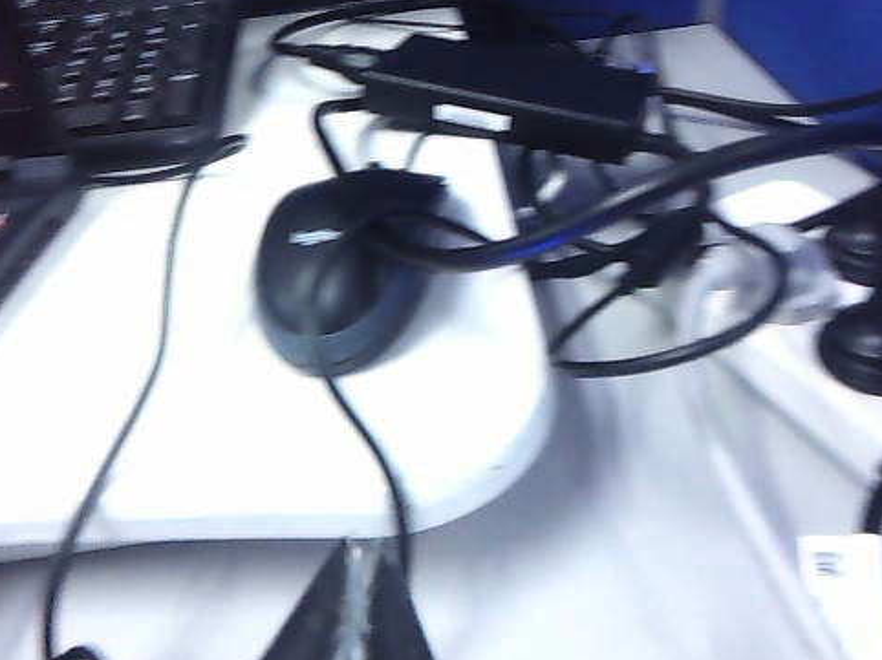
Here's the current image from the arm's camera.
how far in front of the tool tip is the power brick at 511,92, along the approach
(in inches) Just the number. 11.4
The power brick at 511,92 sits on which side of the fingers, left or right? right
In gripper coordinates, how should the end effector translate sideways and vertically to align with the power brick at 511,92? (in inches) right 1.4 and down 2.5
